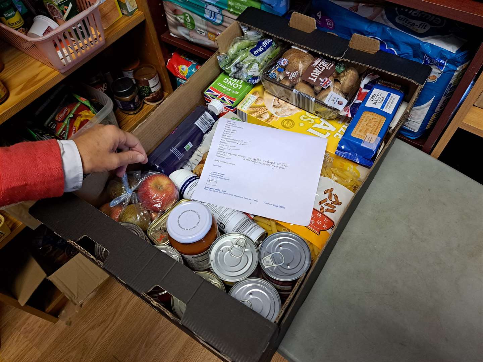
Need to know how long the bag of mushrooms near (313, 81) is before moving on.
Answer:
17.0 cm
open gripper how much for the blue biscuit packet near (370, 124)?
Answer:
6.0 cm
In the real world, how wide is the handwritten note?
Answer:
20.5 cm
What is the length of the yellow cereal box near (297, 123) at its widest or tallest, whichever is longer?
Answer:
27.0 cm
Distance from the blue biscuit packet near (370, 124) to the handwritten note near (263, 171)?
Answer:
20.0 cm
